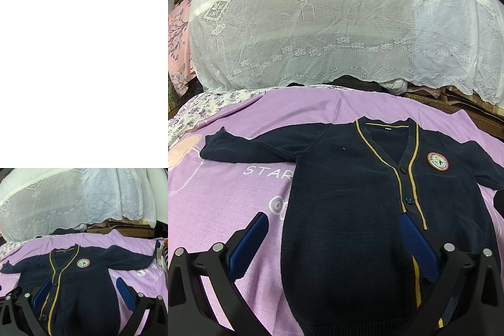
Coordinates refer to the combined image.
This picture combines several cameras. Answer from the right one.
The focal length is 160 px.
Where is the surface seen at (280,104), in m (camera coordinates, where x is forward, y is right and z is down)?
(0.417, -0.160, -0.185)

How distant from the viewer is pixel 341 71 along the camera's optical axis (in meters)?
0.559

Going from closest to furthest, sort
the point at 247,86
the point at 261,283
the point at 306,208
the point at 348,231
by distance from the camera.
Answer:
the point at 261,283 < the point at 348,231 < the point at 306,208 < the point at 247,86

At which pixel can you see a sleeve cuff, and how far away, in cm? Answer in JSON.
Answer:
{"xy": [212, 145], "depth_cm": 27.3}

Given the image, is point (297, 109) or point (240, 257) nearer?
point (240, 257)

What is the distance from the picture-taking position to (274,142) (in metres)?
0.278

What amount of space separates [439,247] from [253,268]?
6.71 inches

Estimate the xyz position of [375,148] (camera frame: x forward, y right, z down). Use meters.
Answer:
(0.299, 0.075, -0.037)

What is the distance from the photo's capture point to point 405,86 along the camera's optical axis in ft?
1.770

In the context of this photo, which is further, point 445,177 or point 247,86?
point 247,86

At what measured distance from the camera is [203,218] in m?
0.160

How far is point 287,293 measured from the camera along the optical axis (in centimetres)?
11.5

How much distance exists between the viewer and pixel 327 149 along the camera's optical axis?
0.283m

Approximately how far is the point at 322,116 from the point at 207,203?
31.2cm

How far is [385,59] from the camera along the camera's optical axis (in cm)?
48.7

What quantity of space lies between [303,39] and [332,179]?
593mm

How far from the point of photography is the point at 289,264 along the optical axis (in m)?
0.140

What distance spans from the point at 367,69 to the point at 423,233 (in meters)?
0.634
